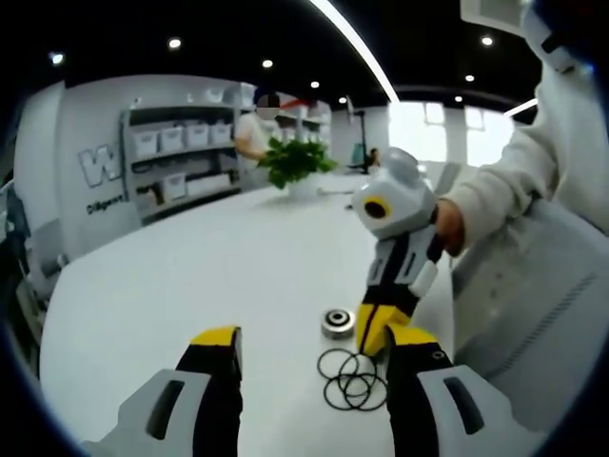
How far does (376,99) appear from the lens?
4.253 metres

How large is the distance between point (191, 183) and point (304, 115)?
241.8 centimetres

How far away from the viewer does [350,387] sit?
5.99 inches

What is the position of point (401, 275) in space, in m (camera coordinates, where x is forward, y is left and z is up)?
(0.168, -0.083, -0.037)

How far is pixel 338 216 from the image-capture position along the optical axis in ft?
2.199

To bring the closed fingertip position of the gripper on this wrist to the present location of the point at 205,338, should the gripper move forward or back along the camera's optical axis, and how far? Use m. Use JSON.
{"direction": "back", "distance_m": 0.033}

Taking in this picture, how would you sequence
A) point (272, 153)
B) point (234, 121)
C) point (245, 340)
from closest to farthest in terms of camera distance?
point (245, 340)
point (272, 153)
point (234, 121)

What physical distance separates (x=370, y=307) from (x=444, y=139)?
5.362m

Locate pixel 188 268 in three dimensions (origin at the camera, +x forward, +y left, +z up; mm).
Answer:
(397, 272, -76)

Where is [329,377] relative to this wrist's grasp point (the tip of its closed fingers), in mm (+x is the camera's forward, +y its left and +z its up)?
(52, -17, -86)

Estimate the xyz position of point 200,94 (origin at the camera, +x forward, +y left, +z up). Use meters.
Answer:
(1.727, 1.298, 1.666)

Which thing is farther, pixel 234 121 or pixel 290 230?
pixel 234 121

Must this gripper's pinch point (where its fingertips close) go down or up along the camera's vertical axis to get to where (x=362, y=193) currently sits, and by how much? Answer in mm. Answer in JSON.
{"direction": "up", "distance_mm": 99}

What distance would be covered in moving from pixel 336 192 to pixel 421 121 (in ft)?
15.233

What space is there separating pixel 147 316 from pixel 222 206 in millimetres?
852

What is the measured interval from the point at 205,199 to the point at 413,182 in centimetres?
288.9

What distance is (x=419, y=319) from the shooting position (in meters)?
0.223

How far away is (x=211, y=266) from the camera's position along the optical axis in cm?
40.1

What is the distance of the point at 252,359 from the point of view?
7.54 inches

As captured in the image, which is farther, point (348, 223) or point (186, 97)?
point (186, 97)

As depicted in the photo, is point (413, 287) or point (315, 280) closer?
point (413, 287)

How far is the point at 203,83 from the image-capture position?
205.1 cm

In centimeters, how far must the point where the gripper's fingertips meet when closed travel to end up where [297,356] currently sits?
11.2

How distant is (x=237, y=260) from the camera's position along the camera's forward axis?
0.422 meters

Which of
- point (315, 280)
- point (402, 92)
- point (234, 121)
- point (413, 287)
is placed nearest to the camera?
point (413, 287)

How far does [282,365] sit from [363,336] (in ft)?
0.313

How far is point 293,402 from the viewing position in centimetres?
14.1
